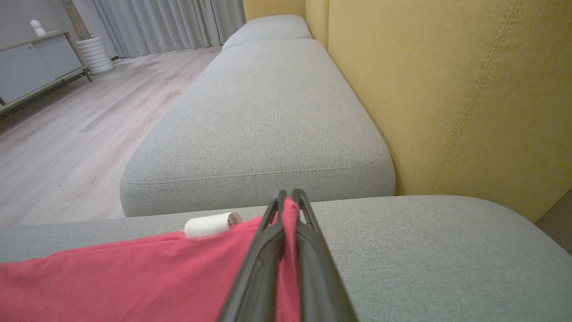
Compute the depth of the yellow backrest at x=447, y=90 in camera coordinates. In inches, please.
Depth: 12 inches.
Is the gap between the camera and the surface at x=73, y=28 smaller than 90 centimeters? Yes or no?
no
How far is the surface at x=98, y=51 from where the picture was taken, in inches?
93 inches or so.
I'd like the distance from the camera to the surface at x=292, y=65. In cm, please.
Roughly 75 centimeters.
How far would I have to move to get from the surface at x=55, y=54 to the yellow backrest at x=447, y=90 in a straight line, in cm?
About 298 centimeters, straight-line.
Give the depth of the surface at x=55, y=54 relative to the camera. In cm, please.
It's 186 centimeters away.
